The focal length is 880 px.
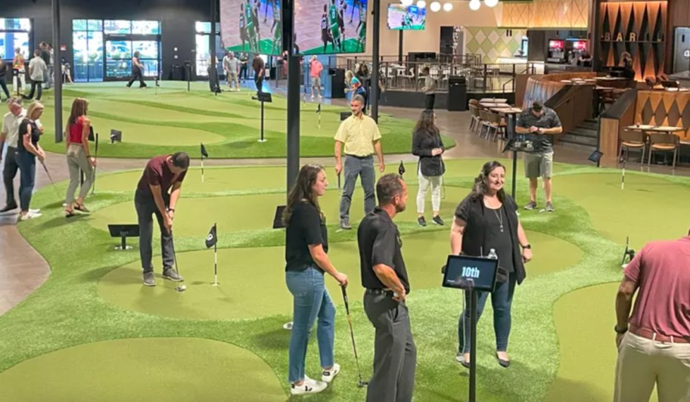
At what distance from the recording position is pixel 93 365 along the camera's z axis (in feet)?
21.8

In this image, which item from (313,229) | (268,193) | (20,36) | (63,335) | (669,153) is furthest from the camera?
(20,36)

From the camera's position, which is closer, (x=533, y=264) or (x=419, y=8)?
(x=533, y=264)

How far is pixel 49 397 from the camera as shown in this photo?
19.8 feet

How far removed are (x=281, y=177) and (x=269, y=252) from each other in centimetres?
575

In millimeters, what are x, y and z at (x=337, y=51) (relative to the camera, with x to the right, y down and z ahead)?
(-77, -1451, 8570)

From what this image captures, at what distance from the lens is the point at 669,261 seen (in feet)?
14.7

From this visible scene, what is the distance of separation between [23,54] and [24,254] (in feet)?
95.8

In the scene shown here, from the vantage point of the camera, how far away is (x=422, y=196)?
11461mm

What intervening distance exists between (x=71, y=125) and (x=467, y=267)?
7637mm

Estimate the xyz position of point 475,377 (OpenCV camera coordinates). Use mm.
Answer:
(871, 1179, 5891)

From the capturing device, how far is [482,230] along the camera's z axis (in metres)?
6.34

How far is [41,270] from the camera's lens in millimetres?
9641

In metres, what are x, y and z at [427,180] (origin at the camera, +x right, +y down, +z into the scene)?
(1.06, -0.27, 11.34)

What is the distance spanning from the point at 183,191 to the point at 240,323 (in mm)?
6665

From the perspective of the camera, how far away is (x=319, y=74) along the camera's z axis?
32188mm

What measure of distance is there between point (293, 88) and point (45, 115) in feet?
51.7

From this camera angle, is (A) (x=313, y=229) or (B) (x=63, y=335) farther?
(B) (x=63, y=335)

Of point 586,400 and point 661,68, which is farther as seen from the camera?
point 661,68

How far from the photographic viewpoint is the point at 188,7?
4106 cm

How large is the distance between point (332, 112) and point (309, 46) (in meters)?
18.9

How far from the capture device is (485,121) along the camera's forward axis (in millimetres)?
22172

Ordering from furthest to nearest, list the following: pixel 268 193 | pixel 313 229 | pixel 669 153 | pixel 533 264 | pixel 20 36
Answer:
pixel 20 36, pixel 669 153, pixel 268 193, pixel 533 264, pixel 313 229
